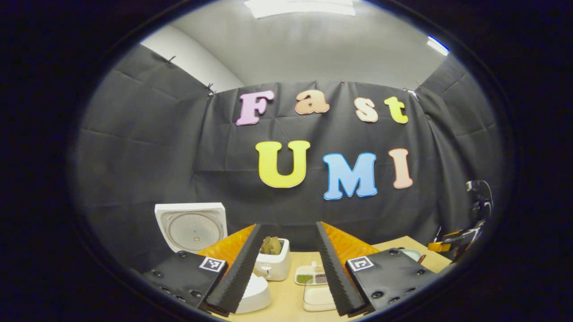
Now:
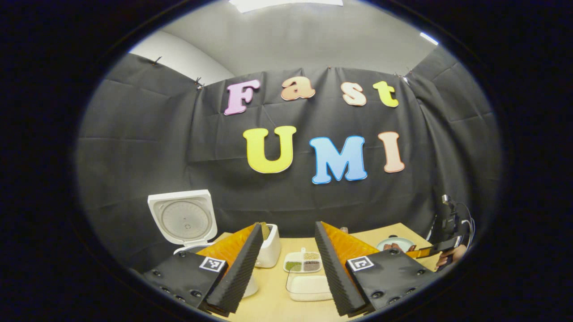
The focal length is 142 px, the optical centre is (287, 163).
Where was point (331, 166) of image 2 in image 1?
[343, 182]
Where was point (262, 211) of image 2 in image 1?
[272, 225]
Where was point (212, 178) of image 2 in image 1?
[221, 189]
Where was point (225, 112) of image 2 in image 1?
[237, 122]
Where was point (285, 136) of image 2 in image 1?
[299, 151]
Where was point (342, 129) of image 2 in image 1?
[355, 146]
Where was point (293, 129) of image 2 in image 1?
[307, 144]
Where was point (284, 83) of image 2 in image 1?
[298, 96]
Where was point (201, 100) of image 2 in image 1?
[212, 108]
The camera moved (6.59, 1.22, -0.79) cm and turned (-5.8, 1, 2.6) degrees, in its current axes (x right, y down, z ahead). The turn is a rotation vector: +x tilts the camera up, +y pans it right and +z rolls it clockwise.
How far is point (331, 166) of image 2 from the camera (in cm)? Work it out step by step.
Same point in image 1: (343, 182)
Lens distortion: small
Corrected for the turn = (343, 182) rotated by (5.8, -1, -2.6) degrees = (340, 165)
Shift in x = 340 − 331 = 9 px, too small to triangulate
Depth by eye ≈ 86.1 cm
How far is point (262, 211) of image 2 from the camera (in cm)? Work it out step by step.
Same point in image 1: (272, 225)
Lens distortion: too large to triangulate
Depth by eye ≈ 89.6 cm
